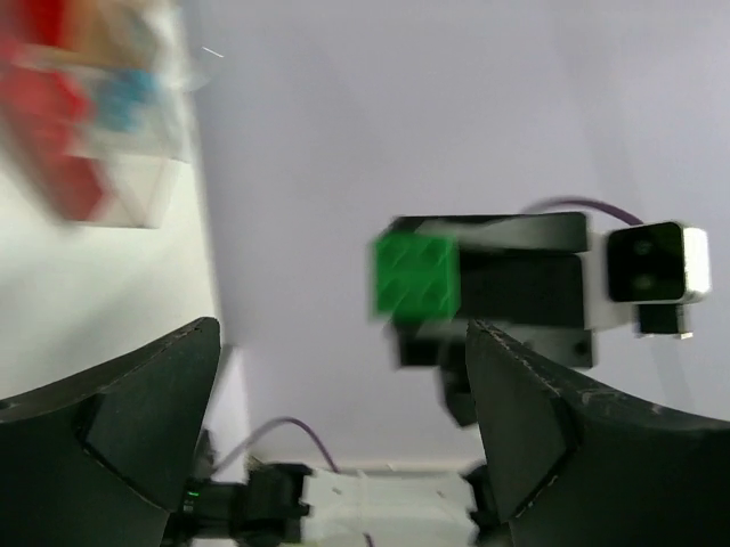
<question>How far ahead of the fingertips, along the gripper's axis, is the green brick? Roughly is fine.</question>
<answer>0.03m</answer>
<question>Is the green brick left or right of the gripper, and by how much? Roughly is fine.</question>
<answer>right by 0.03m</answer>
